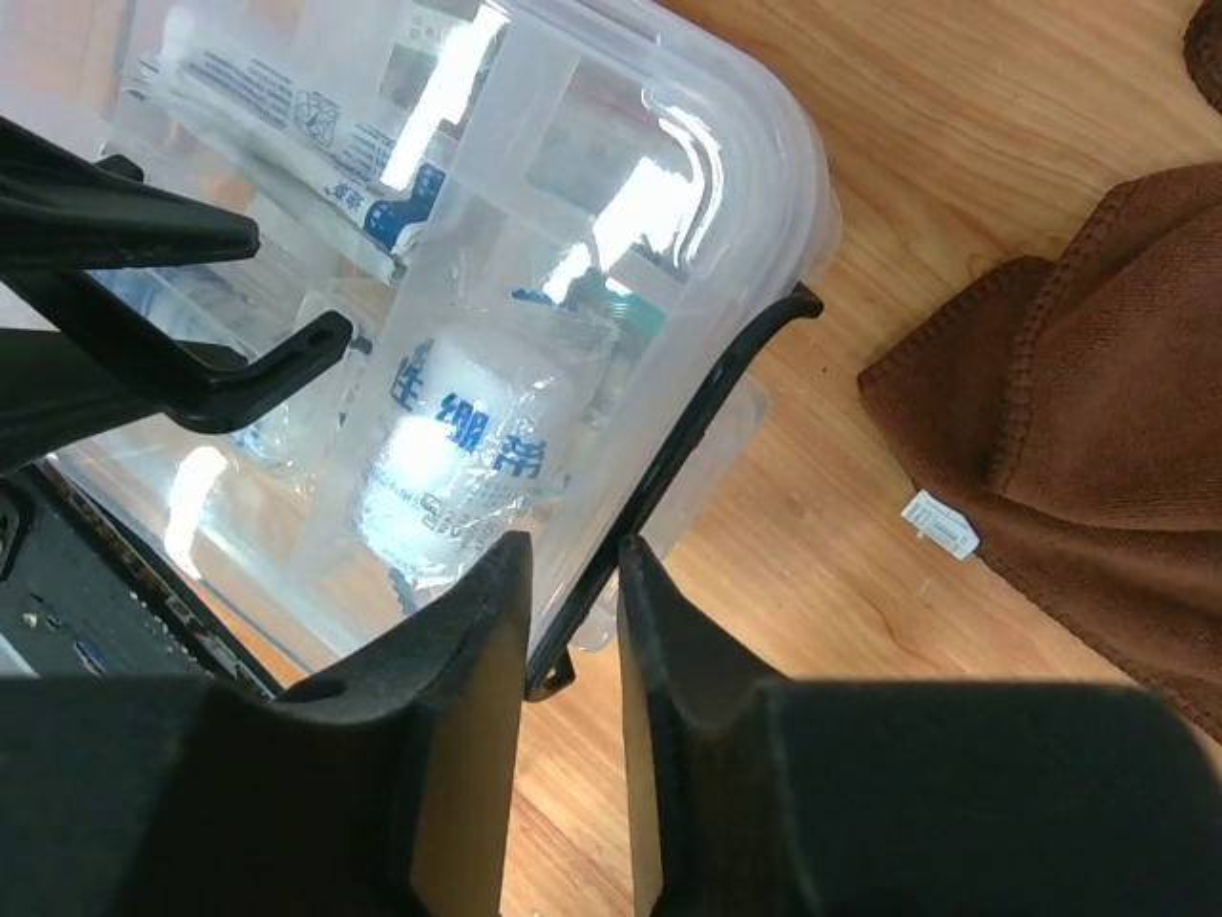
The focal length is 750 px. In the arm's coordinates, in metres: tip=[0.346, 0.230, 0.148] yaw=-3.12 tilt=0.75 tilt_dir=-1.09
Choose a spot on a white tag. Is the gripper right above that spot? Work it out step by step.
White tag: at (936, 520)
Where the gripper would land: (580, 545)
Gap right in the image ≈ 0.072 m
Gap up in the image ≈ -0.021 m, after correcting for the viewing angle (in raw pixels, the point is above the landing spot)
Image right, in the arm's axes = (cos(yaw), sin(yaw)) = (cos(-3.12), sin(-3.12)) = (-1.000, -0.022)
Image up, in the arm's axes = (-sin(yaw), cos(yaw)) = (0.022, -1.000)
Move = gap right × image right + gap up × image up = 0.072 × (-1.000, -0.022) + (-0.021) × (0.022, -1.000) = (-0.072, 0.019) m
Target = tip + move = (0.346, 0.230) + (-0.072, 0.019) = (0.274, 0.249) m
Length of the move = √((-0.072)² + 0.019²) = 0.074 m
Lined up (within 0.02 m)? 0.074 ≥ 0.02, so no
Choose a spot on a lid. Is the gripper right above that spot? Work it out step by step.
Lid: at (545, 199)
Where the gripper would land: (580, 545)
Gap right in the image ≈ -0.008 m
Gap up in the image ≈ 0.068 m
Image right, in the arm's axes = (cos(yaw), sin(yaw)) = (cos(-3.12), sin(-3.12)) = (-1.000, -0.022)
Image up, in the arm's axes = (-sin(yaw), cos(yaw)) = (0.022, -1.000)
Move = gap right × image right + gap up × image up = -0.008 × (-1.000, -0.022) + 0.068 × (0.022, -1.000) = (0.009, -0.068) m
Target = tip + move = (0.346, 0.230) + (0.009, -0.068) = (0.355, 0.162) m
Length of the move = √(0.009² + (-0.068)²) = 0.069 m
Lined up (within 0.02 m)? 0.069 ≥ 0.02, so no
